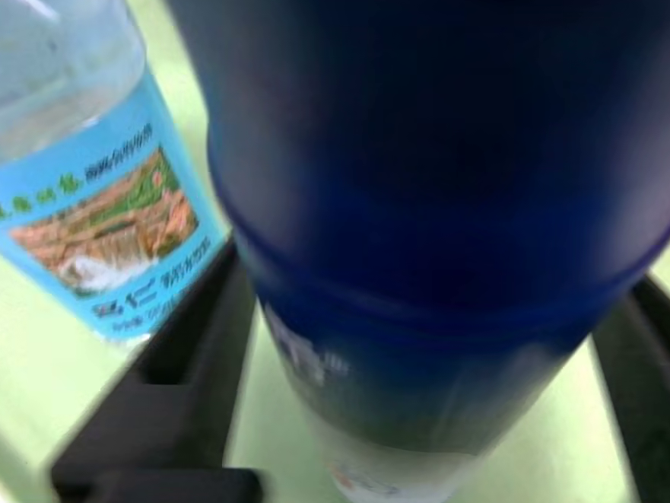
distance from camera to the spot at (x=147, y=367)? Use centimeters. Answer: 8.0 centimeters
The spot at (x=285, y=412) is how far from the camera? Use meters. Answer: 0.176 meters
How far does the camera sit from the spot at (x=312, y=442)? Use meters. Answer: 0.170 meters
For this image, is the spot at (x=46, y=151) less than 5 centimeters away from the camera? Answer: no
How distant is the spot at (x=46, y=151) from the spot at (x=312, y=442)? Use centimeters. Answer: 11.9 centimeters
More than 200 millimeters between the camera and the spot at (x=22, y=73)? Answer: no
